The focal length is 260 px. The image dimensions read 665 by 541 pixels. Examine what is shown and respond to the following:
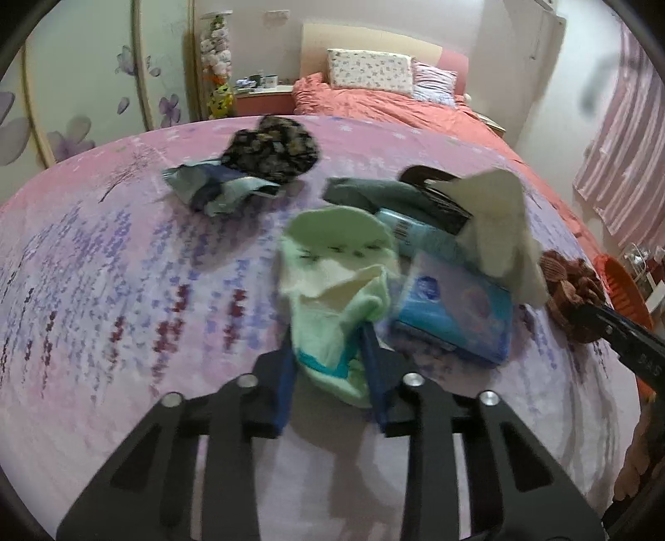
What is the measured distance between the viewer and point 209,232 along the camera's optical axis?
6.81 inches

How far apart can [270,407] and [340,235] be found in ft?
0.353

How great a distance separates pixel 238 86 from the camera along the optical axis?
142.4 centimetres

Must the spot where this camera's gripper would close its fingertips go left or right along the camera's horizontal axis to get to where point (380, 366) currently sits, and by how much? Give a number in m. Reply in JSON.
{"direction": "right", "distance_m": 0.018}

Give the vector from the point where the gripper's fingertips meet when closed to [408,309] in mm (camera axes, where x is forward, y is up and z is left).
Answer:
(-5, 15, -40)

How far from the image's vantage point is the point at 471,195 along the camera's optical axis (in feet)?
0.408

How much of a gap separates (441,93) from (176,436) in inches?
91.81

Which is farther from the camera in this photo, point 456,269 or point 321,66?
point 321,66

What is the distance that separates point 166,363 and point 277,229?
0.385 feet

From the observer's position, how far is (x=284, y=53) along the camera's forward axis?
1.426 metres

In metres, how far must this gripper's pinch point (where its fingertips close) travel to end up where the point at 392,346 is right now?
0.035

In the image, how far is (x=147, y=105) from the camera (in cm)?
91.0

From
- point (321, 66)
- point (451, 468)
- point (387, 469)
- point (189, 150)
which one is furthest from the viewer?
point (321, 66)

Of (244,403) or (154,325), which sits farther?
(154,325)

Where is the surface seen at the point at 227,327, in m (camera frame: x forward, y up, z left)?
(0.131, -0.031, 0.057)

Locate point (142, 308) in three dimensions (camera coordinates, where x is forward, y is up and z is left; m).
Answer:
(0.129, -0.024, 0.120)

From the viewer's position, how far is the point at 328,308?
12.7 cm

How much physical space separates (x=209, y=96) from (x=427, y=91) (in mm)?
1737

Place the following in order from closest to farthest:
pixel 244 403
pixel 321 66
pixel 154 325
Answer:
pixel 244 403
pixel 154 325
pixel 321 66

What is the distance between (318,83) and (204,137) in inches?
62.24

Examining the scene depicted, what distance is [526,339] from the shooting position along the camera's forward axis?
14.2cm

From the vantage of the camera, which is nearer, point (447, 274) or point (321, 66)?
point (447, 274)

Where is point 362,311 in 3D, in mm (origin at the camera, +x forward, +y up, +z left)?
(116, -18, -14)

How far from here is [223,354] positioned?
122 mm

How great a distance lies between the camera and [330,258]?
149 mm

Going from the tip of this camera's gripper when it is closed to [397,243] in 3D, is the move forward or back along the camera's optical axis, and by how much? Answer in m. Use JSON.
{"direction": "forward", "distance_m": 0.032}

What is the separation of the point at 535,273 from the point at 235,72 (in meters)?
2.259
